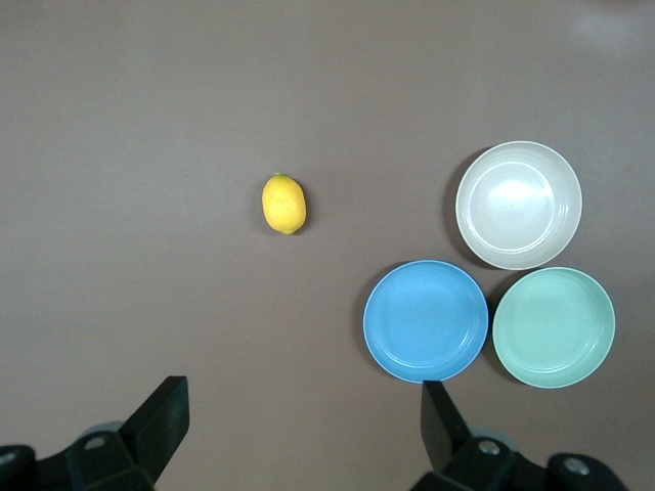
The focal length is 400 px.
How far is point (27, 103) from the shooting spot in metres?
0.60

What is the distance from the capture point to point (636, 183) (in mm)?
630

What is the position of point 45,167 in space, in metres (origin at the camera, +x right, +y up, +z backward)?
(-0.444, 0.129, -0.612)

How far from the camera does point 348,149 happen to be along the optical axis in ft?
2.03

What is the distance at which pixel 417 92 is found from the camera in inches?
24.15

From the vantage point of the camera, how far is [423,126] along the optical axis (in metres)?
0.62

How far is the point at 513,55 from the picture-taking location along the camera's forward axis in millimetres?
611

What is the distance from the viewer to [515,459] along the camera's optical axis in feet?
0.33

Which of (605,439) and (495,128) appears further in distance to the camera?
(605,439)

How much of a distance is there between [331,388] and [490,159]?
446 millimetres

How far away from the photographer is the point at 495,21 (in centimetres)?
60.7

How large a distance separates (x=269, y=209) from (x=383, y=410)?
1.246 ft

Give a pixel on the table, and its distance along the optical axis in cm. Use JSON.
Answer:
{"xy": [305, 410], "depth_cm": 65.4}

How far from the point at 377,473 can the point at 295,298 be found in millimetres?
330

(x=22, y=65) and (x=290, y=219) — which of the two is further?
(x=22, y=65)

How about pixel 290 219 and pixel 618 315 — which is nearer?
pixel 290 219

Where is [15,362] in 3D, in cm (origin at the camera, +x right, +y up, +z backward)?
(-51.1, -18.3, -63.8)

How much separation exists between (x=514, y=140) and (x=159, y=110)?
55.6cm
